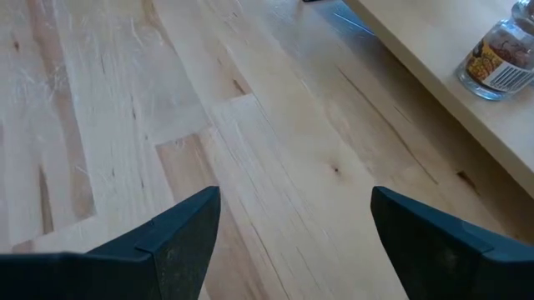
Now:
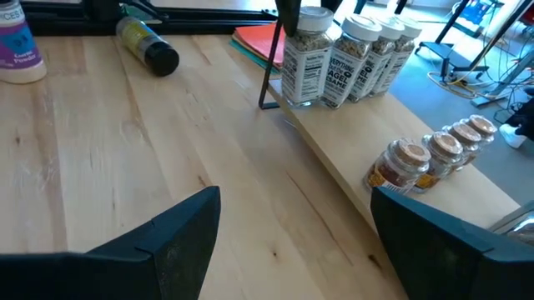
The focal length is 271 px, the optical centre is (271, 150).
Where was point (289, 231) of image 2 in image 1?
[353, 143]
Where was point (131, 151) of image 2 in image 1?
[149, 54]
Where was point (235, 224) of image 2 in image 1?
[283, 135]
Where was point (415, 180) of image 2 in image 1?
out of view
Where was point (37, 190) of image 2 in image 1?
[45, 100]
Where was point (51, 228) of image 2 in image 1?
[65, 142]
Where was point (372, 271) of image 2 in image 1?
[463, 190]
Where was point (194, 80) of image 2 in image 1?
out of view
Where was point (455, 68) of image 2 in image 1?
out of view
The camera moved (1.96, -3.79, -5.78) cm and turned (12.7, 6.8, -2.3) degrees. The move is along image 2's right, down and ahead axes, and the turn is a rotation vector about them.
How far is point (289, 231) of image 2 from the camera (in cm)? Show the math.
Match in image 1: (353, 143)
Lens distortion: small
Without the rotation = (353, 143) rotated by (-12.7, -6.8, 2.3) degrees = (319, 206)
Parallax in x = 319 - 289 = 30 px
Pixels from centre = 319 - 271 = 48 px
Depth = (focal length · move right - pixels from centre · move ahead) / parallax = (271 · 1.96 - 48 · (-5.78)) / 30 = (531.16 - (-277.44)) / 30 = 808.6 / 30 = 27.0 cm
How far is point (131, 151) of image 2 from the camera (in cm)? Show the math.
Match in image 1: (149, 54)
Lens distortion: small
Without the rotation = (149, 54) rotated by (-12.7, -6.8, 2.3) degrees = (119, 109)
Parallax in y = 109 - 151 = -42 px
Pixels from centre = 109 - 150 = -41 px
Depth = (focal length · move down - pixels from centre · move ahead) / parallax = (271 · (-3.79) - (-41) · (-5.78)) / (-42) = (-1027.09 - 236.98) / (-42) = -1264.07 / (-42) = 30.1 cm
